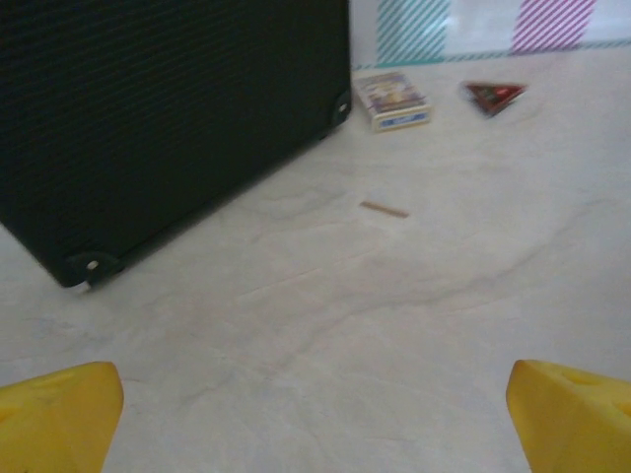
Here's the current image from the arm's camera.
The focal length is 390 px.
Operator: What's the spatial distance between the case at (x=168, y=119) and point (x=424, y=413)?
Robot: Just about 23.2 centimeters.
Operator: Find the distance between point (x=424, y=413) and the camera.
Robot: It's roughly 20.4 centimeters from the lens.
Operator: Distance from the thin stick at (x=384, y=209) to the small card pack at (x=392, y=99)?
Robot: They're about 14.8 centimeters apart.
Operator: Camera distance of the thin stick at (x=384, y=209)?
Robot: The depth is 31.3 centimeters.
